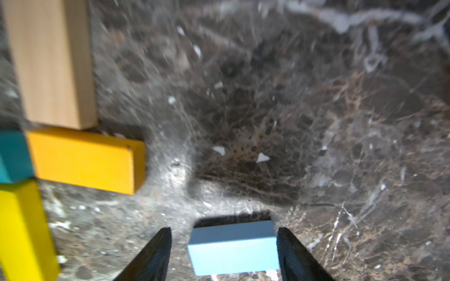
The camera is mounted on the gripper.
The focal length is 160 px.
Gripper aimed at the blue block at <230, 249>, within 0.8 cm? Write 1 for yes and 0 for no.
0

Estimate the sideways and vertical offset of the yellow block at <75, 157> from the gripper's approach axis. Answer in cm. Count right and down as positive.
-8.5, -4.1

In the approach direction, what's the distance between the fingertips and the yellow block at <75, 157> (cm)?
1.5

